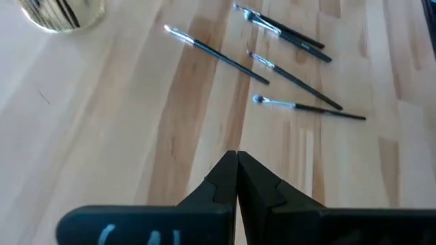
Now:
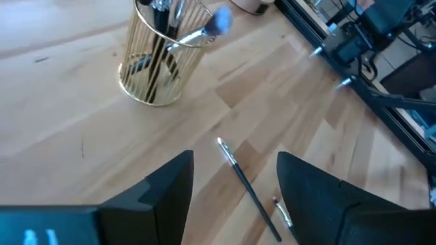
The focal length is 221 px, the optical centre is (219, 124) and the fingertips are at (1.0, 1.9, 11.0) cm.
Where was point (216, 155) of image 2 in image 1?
[171, 42]
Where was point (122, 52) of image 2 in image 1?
out of view
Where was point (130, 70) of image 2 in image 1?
[34, 5]
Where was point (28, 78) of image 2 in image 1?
out of view
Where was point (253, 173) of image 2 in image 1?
[218, 41]
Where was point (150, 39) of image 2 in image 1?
out of view
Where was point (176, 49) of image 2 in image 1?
out of view
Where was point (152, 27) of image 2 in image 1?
out of view
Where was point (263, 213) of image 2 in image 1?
[243, 69]
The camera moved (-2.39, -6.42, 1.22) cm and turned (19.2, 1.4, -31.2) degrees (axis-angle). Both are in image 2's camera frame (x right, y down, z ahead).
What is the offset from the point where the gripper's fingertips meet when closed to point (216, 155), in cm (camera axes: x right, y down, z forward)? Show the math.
Match in image 1: (171, 42)
Lens distortion: small
Corrected for the turn = (171, 42) rotated by (-19.2, -1.4, 31.2) degrees = (196, 103)
Parallax in y = 103 - 155 = -52 px
Pixels from centre = 103 - 124 = -21 px
Depth = (focal length * move down - pixels from centre * move ahead) / parallax = (221 * (-6.42) - (-21) * 1.22) / (-52) = (-1418.82 - (-25.62)) / (-52) = -1393.2 / (-52) = 26.8 cm
Right of the camera ~ -0.4 cm
Down from the camera ~ 3.6 cm
From the fingertips = (right, down, depth) - fingertips = (-0.4, 3.6, 26.8) - (1.0, 1.9, 11.0) = (-1.4, 1.7, 15.8) cm
Between the fingers? no
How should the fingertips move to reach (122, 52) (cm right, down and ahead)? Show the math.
Match in image 1: out of view, so can't triangulate
Depth by eye ~ 27.3 cm
Right of the camera = (x - centre x) * depth / focal length = (122 - 219) * 27.3 / 221 = -12.0 cm
Down from the camera = (y - centre y) * depth / focal length = (52 - 124) * 27.3 / 221 = -8.9 cm
From the fingertips = (right, down, depth) - fingertips = (-12.0, -8.9, 27.3) - (1.0, 1.9, 11.0) = (-13.0, -10.8, 16.3) cm
Between the fingers? no
